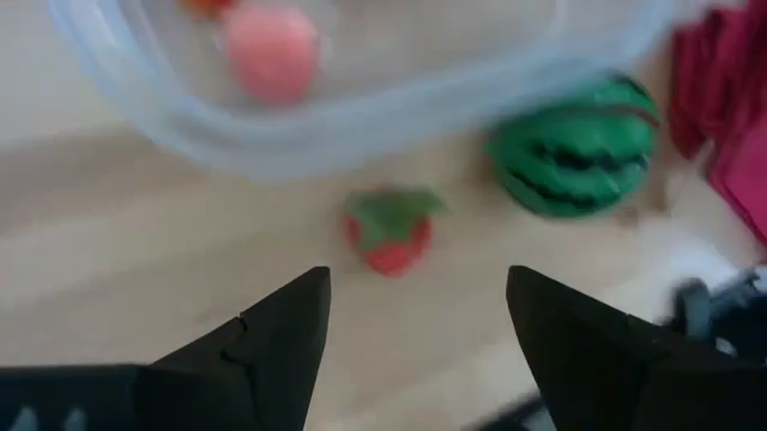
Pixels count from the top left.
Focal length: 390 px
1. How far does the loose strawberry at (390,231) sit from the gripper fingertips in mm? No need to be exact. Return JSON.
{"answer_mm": 31}
